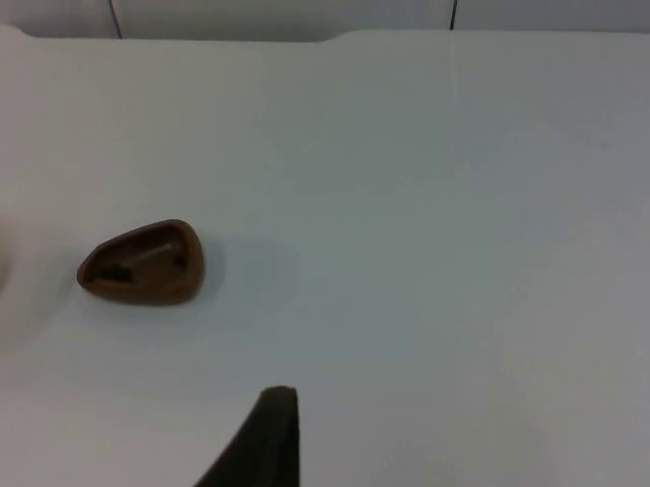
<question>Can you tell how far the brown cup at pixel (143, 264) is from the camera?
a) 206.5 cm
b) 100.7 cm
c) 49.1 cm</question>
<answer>c)</answer>
